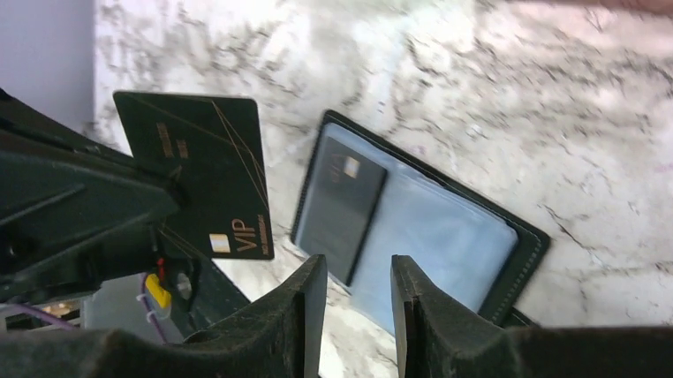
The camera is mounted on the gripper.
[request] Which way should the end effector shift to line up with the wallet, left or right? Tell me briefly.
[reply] Right!
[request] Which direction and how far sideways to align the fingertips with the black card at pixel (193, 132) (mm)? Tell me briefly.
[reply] Should be 65 mm left.
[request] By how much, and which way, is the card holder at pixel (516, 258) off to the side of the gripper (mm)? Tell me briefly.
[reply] Close to 72 mm right.
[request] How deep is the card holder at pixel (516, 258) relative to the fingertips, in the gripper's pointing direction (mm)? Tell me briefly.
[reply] Estimated 17 mm.
